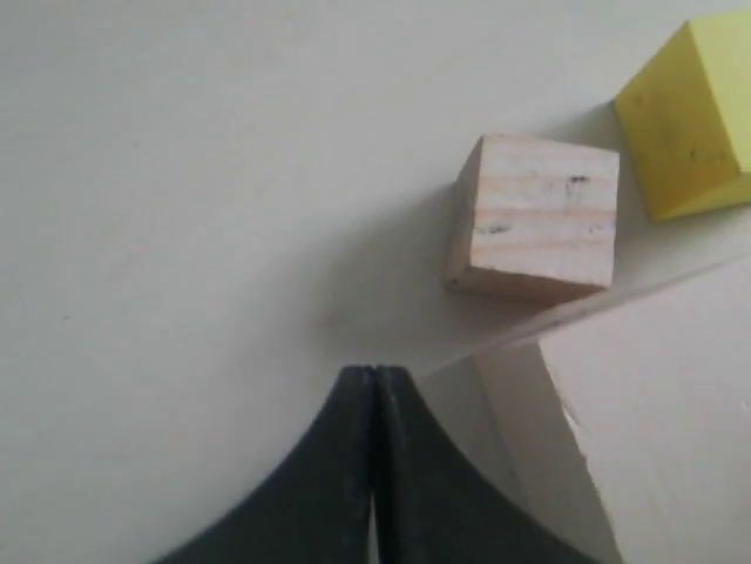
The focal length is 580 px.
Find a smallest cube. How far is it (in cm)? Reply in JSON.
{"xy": [533, 241], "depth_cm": 19.5}
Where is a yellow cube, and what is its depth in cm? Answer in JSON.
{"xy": [684, 111], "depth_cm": 21.4}
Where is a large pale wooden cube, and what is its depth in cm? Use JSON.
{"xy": [622, 400], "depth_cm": 15.7}
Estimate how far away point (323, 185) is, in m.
0.249
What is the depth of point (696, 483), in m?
0.153
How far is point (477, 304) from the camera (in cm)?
24.1
